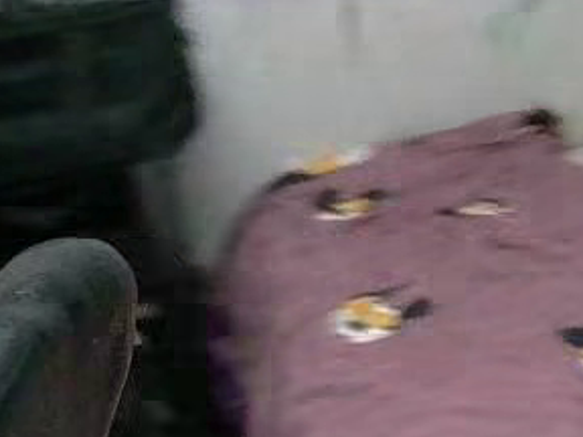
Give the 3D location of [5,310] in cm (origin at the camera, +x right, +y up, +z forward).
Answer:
(-2.6, -0.9, 7.7)

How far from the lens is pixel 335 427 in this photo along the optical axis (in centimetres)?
82.1

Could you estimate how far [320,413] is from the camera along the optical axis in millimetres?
852

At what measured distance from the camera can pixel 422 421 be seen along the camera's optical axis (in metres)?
0.793

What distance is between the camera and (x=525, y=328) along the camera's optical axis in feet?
2.968

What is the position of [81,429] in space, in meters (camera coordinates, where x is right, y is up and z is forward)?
(-0.022, -0.022, 0.086)

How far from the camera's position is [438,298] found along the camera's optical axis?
40.22 inches

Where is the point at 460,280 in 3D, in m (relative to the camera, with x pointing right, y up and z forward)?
(0.219, -0.081, 1.053)

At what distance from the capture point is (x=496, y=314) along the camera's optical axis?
94.8 cm

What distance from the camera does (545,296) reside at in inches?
37.99

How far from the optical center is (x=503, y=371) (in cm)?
83.7

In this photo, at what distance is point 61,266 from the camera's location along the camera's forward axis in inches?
3.46
